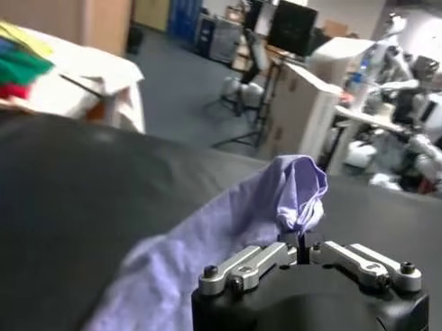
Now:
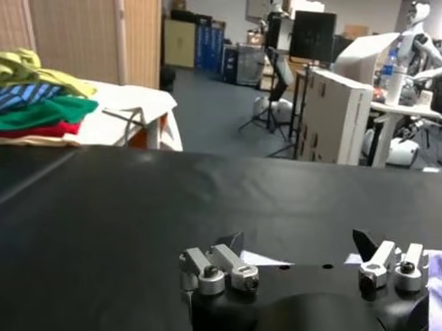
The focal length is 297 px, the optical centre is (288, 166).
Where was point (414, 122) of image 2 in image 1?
[374, 129]
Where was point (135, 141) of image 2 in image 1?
[93, 112]
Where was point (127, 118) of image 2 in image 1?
[86, 87]
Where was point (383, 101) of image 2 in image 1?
[348, 106]
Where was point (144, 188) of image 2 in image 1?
[99, 169]
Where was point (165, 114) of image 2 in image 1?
[128, 88]
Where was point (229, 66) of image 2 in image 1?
[203, 38]
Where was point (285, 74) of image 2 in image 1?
[260, 59]
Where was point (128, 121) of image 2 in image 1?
[87, 90]
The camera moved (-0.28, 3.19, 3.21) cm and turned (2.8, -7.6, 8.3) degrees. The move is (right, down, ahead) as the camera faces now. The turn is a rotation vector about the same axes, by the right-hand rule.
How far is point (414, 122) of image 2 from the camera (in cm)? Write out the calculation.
In image 1: (374, 129)
Lens distortion: small
Without the rotation = (374, 129) rotated by (-2.8, 7.6, -8.3) degrees = (412, 127)
Disparity in y = 127 − 122 = 5 px, too small to triangulate
Depth ≈ 221.9 cm
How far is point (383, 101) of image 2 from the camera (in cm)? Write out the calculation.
In image 1: (348, 106)
Lens distortion: small
Without the rotation = (348, 106) rotated by (-2.8, 7.6, -8.3) degrees = (381, 108)
Disparity in y = 108 − 101 = 7 px, too small to triangulate
Depth ≈ 152.4 cm
